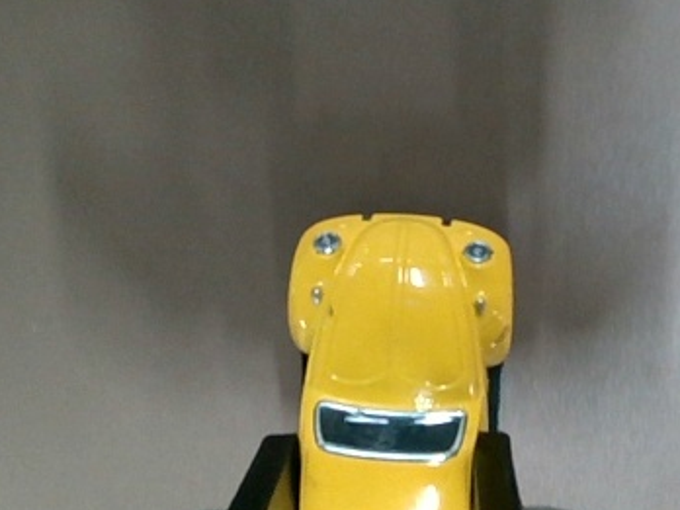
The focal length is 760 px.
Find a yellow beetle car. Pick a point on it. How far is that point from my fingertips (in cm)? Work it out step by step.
Where the fingertips would meet: pixel (387, 469), depth: about 16.4 cm
Yellow beetle car: pixel (399, 297), depth: about 14.2 cm
Forward = object depth - fingertip depth = 14.2 - 16.4 = -2.2 cm
Right of the fingertips: about 0.4 cm
Down from the fingertips: about -4.0 cm
Straight-line distance = sqrt(forward^2 + right^2 + down^2) = sqrt((-2.2)^2 + 0.4^2 + (-4.0)^2) = 4.6 cm
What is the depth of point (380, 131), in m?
0.17
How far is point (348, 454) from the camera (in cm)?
13.8
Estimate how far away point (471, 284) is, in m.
0.15
